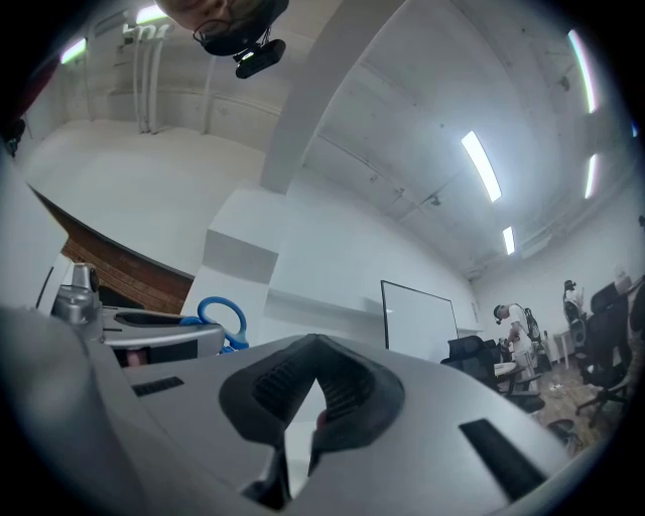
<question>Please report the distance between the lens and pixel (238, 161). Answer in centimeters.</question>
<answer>The depth is 130.0 cm.</answer>
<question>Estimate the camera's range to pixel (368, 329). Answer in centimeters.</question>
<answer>The camera is 123.5 cm from pixel (368, 329).</answer>
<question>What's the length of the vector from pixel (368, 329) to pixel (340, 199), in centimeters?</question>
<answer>Approximately 145.3 cm.</answer>
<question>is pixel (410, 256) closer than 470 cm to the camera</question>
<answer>Yes.</answer>
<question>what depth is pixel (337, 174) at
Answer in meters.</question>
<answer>Around 1.813 m.</answer>
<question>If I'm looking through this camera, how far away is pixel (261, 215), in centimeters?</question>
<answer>Looks like 87.3 cm.</answer>
